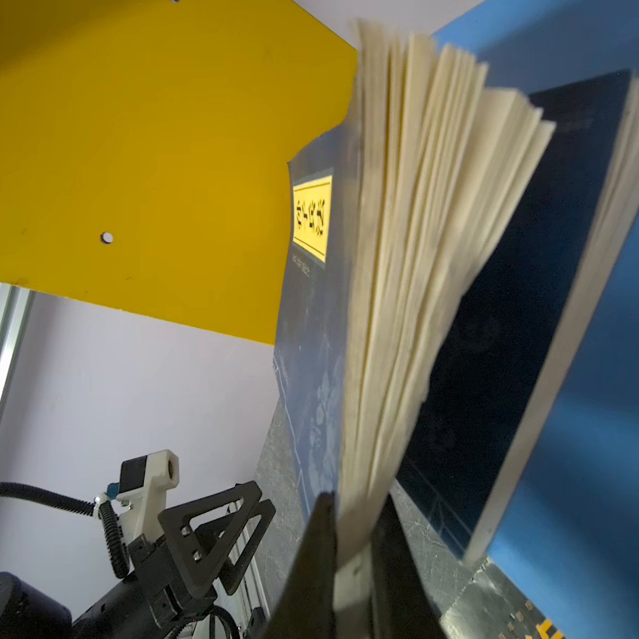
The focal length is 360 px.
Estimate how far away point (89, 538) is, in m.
0.595
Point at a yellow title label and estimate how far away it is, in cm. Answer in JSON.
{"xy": [310, 194], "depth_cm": 19.1}
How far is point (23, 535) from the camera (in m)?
0.549
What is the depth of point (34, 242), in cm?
18.7
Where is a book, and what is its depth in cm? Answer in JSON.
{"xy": [506, 355], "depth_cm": 10.8}
